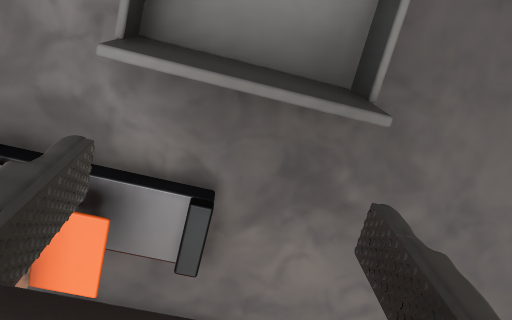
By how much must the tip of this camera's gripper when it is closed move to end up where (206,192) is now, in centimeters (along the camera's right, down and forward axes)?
(-2.2, 0.5, 11.2)

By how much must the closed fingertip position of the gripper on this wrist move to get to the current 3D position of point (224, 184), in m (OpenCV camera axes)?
(-0.011, 0.000, 0.120)

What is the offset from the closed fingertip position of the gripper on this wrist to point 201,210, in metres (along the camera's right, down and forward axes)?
(-0.023, 0.015, 0.092)

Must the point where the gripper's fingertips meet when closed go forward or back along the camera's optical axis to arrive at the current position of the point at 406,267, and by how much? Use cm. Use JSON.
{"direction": "back", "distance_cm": 3.9}

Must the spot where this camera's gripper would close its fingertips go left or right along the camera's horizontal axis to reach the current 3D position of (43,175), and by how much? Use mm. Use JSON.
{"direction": "left", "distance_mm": 52}

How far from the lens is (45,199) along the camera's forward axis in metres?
0.13

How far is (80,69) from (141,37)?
0.04 m

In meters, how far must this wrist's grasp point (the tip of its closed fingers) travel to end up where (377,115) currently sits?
0.08

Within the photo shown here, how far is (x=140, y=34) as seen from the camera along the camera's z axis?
10.53 inches

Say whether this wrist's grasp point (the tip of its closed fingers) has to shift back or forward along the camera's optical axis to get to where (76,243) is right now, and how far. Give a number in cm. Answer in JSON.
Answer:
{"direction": "forward", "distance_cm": 5.2}

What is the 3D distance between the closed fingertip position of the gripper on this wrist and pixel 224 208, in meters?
0.13

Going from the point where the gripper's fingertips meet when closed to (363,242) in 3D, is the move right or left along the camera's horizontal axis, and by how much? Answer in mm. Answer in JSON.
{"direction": "right", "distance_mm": 53}

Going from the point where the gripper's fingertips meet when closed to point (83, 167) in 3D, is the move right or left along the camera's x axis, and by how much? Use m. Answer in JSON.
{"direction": "left", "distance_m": 0.052}

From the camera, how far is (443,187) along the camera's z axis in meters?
0.31

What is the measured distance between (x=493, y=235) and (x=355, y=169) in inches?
4.48

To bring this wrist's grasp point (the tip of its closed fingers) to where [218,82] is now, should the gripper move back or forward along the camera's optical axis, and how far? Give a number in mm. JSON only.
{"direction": "forward", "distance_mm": 24}

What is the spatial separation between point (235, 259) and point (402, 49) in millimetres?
176

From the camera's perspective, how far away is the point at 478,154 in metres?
0.31

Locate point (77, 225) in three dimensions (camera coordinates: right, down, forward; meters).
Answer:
(-0.090, 0.033, 0.234)

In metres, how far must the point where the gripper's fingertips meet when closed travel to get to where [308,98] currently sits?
0.06
